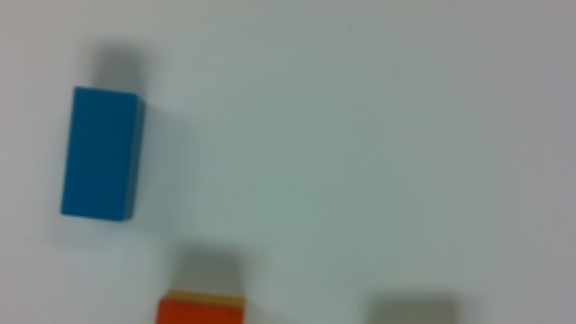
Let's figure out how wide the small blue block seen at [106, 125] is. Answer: 0.031 m
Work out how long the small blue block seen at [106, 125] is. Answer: 0.060 m
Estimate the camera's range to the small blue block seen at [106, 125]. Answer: 0.306 m
